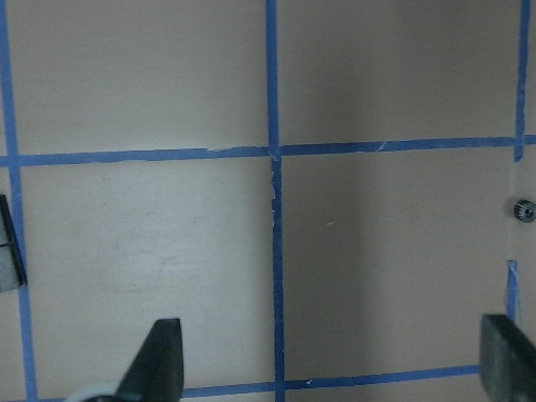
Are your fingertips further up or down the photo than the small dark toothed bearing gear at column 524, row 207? The fingertips are further down in the photo.
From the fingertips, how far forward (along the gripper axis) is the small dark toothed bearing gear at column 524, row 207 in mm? Looking down the gripper's axis, the fingertips are behind the small dark toothed bearing gear at column 524, row 207 by 323 mm.
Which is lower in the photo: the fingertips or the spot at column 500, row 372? In the photo, the spot at column 500, row 372 appears lower than the fingertips.
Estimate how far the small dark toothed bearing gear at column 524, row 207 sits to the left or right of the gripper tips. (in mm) Compared with the fingertips, the small dark toothed bearing gear at column 524, row 207 sits off to the side by 221 mm to the right.
